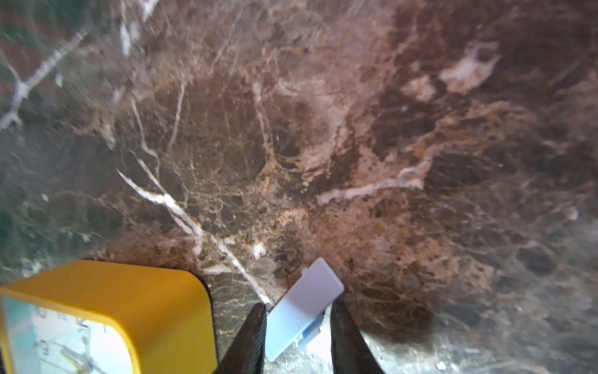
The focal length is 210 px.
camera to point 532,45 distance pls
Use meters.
The camera is 0.066 meters from point 532,45.
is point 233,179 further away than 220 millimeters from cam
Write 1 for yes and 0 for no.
0
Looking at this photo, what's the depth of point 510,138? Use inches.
It's about 2.8 inches away.
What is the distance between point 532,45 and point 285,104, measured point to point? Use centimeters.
It comes to 8.5 centimeters.
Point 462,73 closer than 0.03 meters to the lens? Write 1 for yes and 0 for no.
0
